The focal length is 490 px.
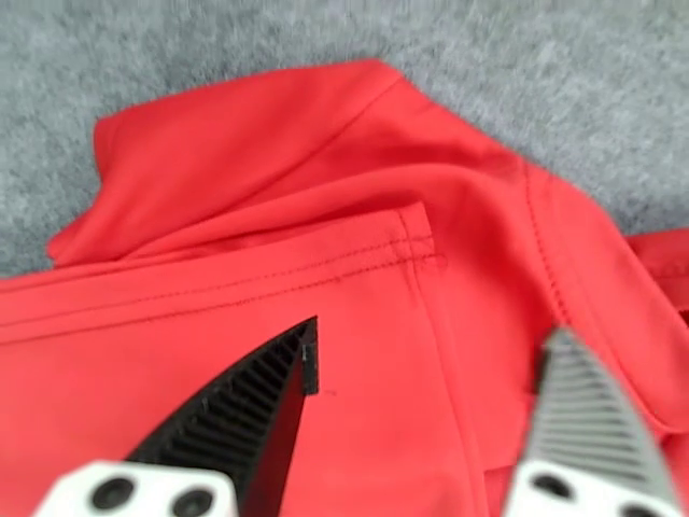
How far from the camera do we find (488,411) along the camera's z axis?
0.17 metres

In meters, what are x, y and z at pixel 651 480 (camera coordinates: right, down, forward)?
(0.048, 0.035, 0.074)

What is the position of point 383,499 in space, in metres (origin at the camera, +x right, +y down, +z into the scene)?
(0.016, 0.083, 0.166)

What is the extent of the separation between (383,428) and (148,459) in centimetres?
10.2

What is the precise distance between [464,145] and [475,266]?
0.134 feet

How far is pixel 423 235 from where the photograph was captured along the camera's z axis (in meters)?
0.17

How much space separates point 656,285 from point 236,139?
5.76 inches

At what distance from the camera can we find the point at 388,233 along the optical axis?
0.540ft

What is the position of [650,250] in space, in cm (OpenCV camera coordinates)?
(10.5, -0.1, 16.4)

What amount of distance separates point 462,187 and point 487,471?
3.71 inches

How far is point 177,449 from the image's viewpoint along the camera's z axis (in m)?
0.08

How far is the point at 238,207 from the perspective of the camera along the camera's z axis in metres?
0.17

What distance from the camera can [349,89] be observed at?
6.38 inches

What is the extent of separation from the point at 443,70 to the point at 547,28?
37 mm

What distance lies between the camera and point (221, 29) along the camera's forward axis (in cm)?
16.9

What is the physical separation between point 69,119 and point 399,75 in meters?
0.12

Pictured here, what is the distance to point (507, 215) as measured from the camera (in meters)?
0.16

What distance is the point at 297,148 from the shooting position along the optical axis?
16.5 centimetres
